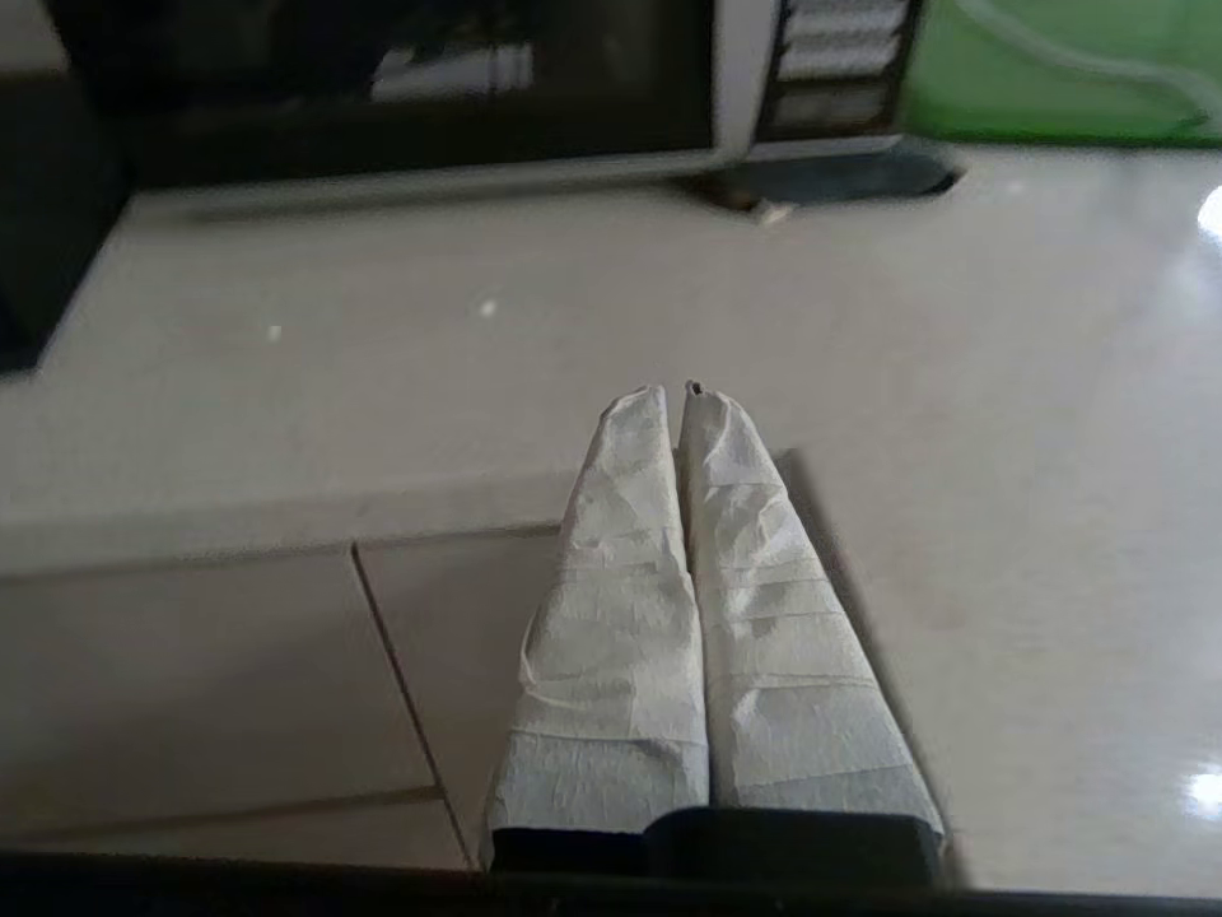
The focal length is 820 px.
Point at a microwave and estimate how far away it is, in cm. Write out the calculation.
Position in the image: (261, 97)
Endpoints: (89, 99), (898, 99)
Size in the image = 898 − 89 = 809 px
Physical size ≈ 47.3 cm
Depth = focal length × physical size / size in the image = 820 × 47.3 / 809 = 47.9 cm
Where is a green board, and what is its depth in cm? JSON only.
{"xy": [985, 93], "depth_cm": 60.7}
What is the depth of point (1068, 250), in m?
0.495
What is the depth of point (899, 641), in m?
0.320
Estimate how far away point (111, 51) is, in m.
0.432
